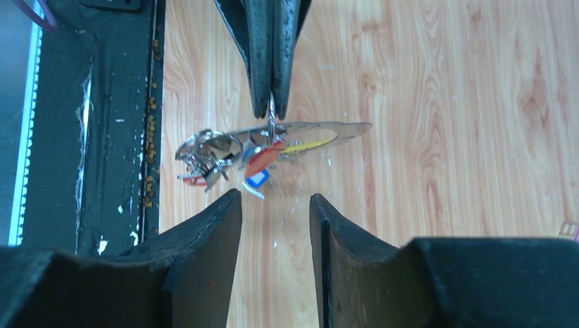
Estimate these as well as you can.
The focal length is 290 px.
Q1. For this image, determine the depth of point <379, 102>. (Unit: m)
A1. about 0.410 m

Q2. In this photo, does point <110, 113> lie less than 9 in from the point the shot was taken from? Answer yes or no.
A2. no

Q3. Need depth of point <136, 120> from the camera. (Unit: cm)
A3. about 35.1 cm

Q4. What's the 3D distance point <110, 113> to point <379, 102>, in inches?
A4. about 13.6 in

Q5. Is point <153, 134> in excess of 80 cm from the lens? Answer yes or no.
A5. no

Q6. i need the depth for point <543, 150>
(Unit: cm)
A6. about 44.9 cm

